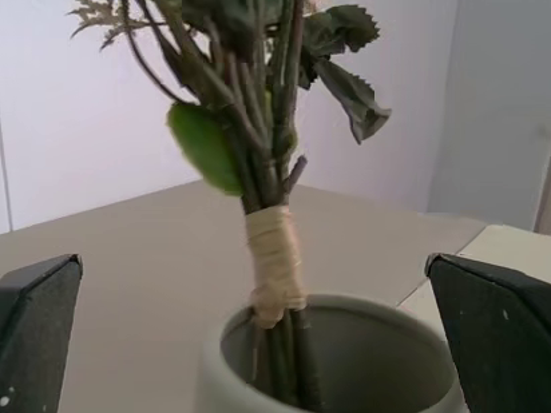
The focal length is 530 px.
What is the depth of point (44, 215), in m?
0.649
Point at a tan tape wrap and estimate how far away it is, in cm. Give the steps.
Pixel: (273, 239)
Endpoints: (265, 209), (281, 318)
Size in pixels = sqrt((281 - 265)^2 + (318 - 209)^2) = 110 px
True size: about 2.7 cm
Distance = focal length * true size / size in pixels = 530 * 2.7 / 110 = 13.0 cm
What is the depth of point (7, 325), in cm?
7.0
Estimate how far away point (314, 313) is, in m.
0.134
